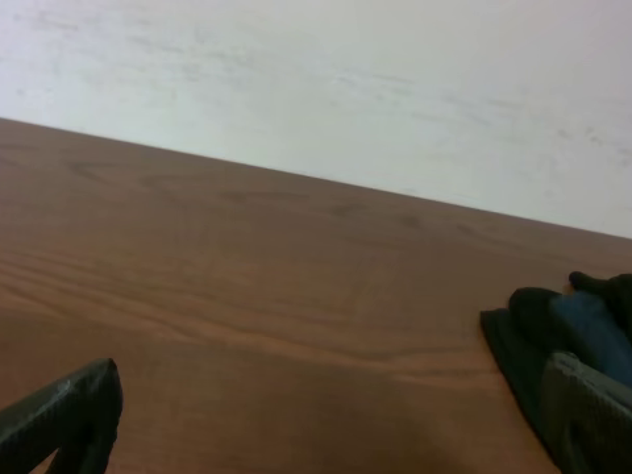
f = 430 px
Q: Determine whether the spot at [454, 21] is located at a distance greater than 200 millimetres from the camera.
(a) No
(b) Yes
A: b
Q: Based on this photo, what's the distance between the spot at [454, 21] and the spot at [523, 167]?
(a) 212 millimetres
(b) 118 millimetres
(c) 381 millimetres
A: a
Q: What's the range from the camera to the spot at [67, 87]?
(a) 2355 millimetres
(b) 1167 millimetres
(c) 4752 millimetres
(d) 578 millimetres
A: d
Q: Does the spot at [532, 394] lie farther from the camera than the spot at [454, 242]?
(a) Yes
(b) No
A: b
